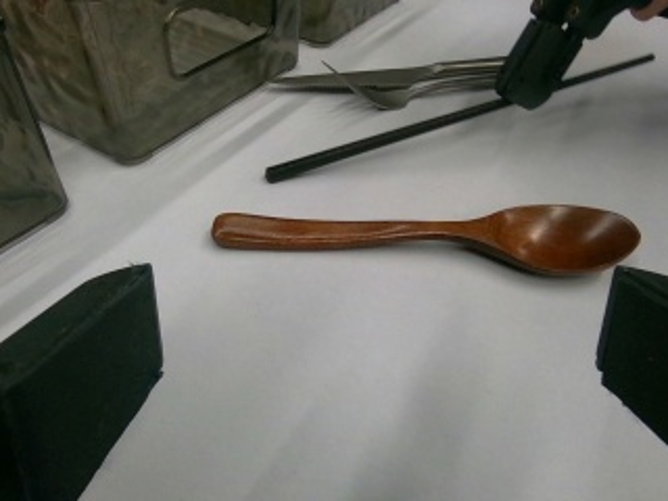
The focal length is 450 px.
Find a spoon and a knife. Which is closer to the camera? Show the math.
Spoon: pixel (558, 241), depth ≈ 20.4 cm
Knife: pixel (391, 78), depth ≈ 30.0 cm
Depths: 20.4 < 30.0
Closer to the camera: spoon
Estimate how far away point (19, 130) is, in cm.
16.8
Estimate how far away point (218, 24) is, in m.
0.23
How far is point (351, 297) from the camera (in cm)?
18.3
